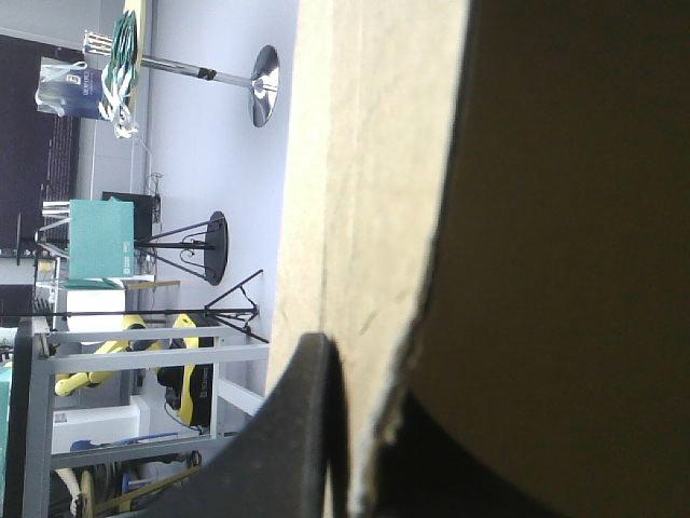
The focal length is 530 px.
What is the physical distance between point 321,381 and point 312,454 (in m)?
0.022

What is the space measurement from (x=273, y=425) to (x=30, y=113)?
5.119 m

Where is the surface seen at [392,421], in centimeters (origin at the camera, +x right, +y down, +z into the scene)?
(0.8, 2.9, 8.1)

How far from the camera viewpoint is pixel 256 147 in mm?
2643

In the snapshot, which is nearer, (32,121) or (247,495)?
(247,495)

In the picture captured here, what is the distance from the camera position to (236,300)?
2.730 metres

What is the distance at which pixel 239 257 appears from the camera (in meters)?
2.733

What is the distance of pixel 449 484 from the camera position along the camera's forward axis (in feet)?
0.212

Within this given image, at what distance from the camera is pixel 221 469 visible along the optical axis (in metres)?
0.068

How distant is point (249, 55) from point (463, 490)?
9.222 ft

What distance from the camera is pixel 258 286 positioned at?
2555mm

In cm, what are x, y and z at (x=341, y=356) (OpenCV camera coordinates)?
(0.0, 2.4, 10.5)

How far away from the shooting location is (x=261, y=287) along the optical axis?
252.0 cm

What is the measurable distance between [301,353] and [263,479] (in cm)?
3.9

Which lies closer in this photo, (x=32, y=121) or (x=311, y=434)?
(x=311, y=434)

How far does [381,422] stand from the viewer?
0.081 m
